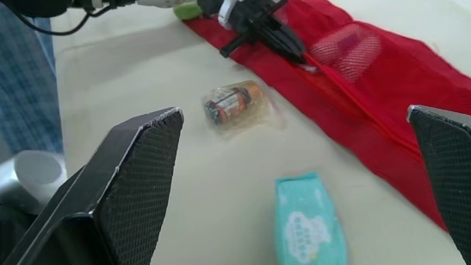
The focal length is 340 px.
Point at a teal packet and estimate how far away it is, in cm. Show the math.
Pixel: (312, 249)
Edges: (276, 244), (343, 235)
Size in the image = √((343 − 276)² + (244 − 235)²) = 68 px
True size ≈ 5.1 cm
Depth = focal length × true size ÷ size in the image = 340 × 5.1 ÷ 68 = 25.5 cm
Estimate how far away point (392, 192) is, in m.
0.299
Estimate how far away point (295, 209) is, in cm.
26.7
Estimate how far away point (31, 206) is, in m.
0.418
